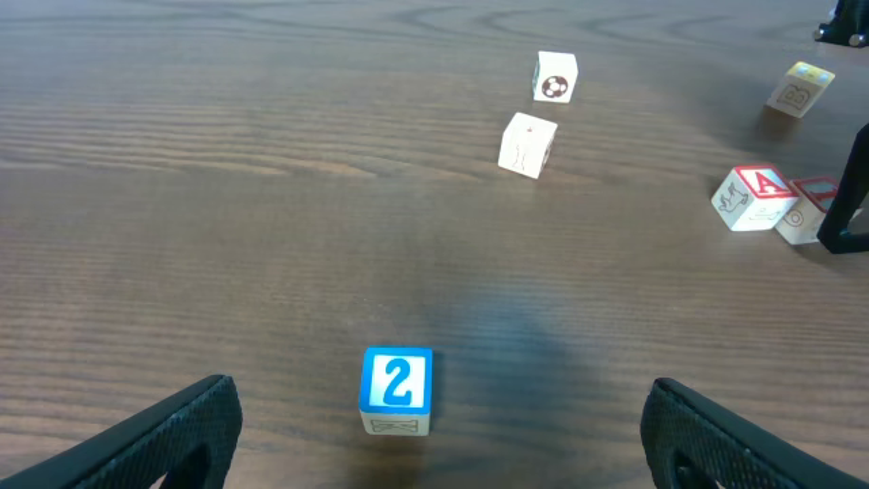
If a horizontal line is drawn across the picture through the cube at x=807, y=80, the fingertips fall below it.
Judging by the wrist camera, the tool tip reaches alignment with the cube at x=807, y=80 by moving up.
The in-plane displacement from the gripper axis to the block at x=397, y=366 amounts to 1.7 centimetres to the left and 5.8 centimetres down.
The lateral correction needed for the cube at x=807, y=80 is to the right.
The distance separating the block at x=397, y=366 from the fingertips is 9.8 centimetres.
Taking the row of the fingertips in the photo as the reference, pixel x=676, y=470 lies below it.
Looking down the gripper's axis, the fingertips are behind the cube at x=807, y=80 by 30.8 centimetres.
